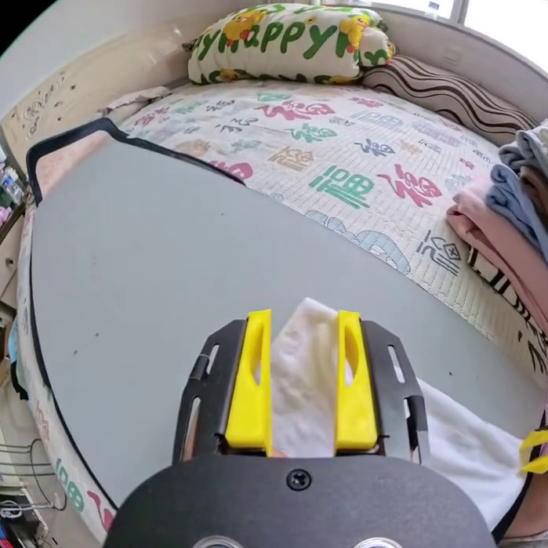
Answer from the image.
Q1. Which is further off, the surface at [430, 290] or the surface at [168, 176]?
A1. surface at [168, 176]

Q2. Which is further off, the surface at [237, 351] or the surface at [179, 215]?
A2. surface at [179, 215]

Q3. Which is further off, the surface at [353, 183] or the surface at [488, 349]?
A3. surface at [353, 183]

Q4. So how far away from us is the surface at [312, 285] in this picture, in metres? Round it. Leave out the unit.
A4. 0.22

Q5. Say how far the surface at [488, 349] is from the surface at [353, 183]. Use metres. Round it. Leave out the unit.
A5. 0.30

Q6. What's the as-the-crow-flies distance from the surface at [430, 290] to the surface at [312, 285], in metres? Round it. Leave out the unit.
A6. 0.14

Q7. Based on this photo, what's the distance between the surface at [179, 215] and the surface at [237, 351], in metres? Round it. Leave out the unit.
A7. 0.28

